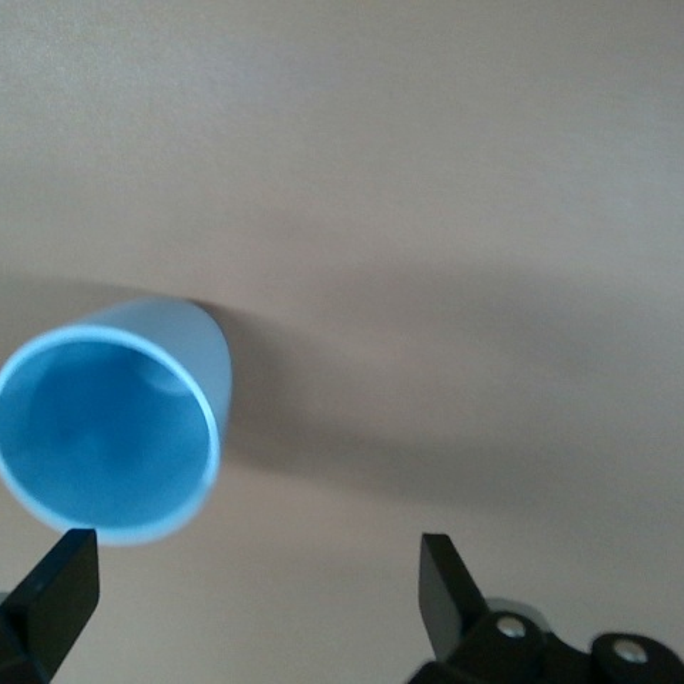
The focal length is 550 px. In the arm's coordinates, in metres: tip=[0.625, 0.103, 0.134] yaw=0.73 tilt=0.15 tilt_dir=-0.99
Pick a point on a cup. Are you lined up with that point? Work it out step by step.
Cup: pixel (111, 421)
Where the gripper would land: (282, 393)
Offset right in the picture ≈ -0.077 m
Offset up in the picture ≈ 0.001 m
Picture right, in the arm's axes = (cos(yaw), sin(yaw)) = (cos(0.73), sin(0.73)) = (0.745, 0.667)
Picture up, in the arm's axes = (-sin(yaw), cos(yaw)) = (-0.667, 0.745)
Move = offset right × picture right + offset up × picture up = -0.077 × (0.745, 0.667) + 0.001 × (-0.667, 0.745) = (-0.058, -0.051) m
Target = tip + move = (0.625, 0.103) + (-0.058, -0.051) = (0.567, 0.052) m
Length of the move = √((-0.058)² + (-0.051)²) = 0.077 m
Lined up (within 0.02 m)? 0.077 ≥ 0.02, so no
